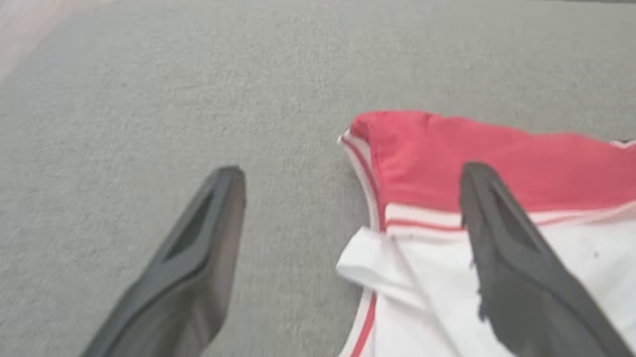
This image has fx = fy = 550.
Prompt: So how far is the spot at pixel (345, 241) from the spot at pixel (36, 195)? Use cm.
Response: 17.1 centimetres

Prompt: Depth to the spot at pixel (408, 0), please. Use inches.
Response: 18.2 inches

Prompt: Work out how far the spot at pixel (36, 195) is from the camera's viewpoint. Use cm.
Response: 31.0 centimetres

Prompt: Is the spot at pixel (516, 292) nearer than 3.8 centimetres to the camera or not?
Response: No

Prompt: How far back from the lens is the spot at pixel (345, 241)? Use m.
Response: 0.275 metres

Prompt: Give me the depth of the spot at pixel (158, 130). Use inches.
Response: 13.4 inches

